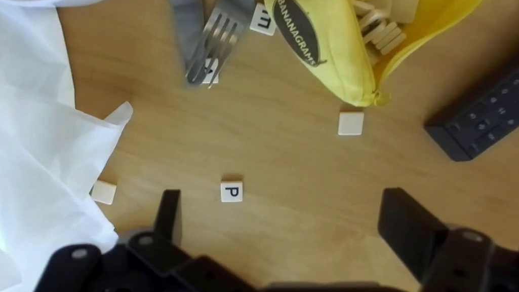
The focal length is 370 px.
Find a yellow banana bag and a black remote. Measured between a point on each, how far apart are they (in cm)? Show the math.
Yellow banana bag: pixel (316, 47), depth ~ 24.3 cm
Black remote: pixel (489, 108), depth ~ 27.6 cm
Difference across the image ~ 14.2 cm
Depth difference = 27.6 - 24.3 = 3.3 cm
Straight-line distance = sqrt(difference across the image**2 + depth difference**2) = sqrt(14.2**2 + 3.3**2) = 14.6 cm
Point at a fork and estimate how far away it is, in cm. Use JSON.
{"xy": [227, 24], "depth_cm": 26.9}
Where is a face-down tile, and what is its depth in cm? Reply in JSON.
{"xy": [351, 123], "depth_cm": 29.6}
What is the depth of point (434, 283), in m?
0.087
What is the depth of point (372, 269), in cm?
35.0
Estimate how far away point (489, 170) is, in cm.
31.2
